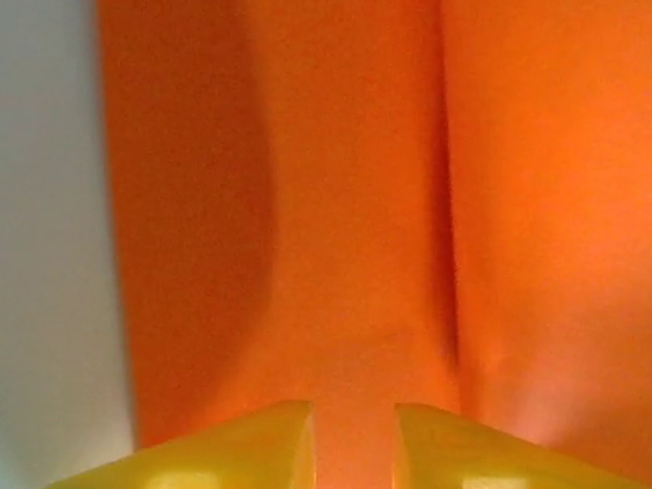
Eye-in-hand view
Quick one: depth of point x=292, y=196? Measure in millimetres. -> 82 millimetres.
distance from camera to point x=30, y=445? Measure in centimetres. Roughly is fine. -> 7 centimetres.
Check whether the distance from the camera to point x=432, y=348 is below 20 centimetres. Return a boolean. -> True
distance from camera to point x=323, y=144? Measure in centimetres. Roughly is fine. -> 8 centimetres.
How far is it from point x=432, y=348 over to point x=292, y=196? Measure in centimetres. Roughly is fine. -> 4 centimetres.
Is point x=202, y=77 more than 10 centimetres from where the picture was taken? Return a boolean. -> False
